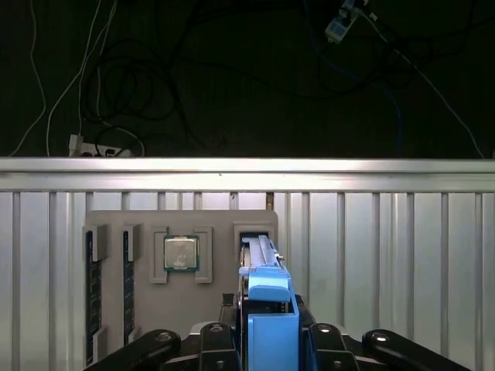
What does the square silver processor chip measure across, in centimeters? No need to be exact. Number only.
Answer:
4
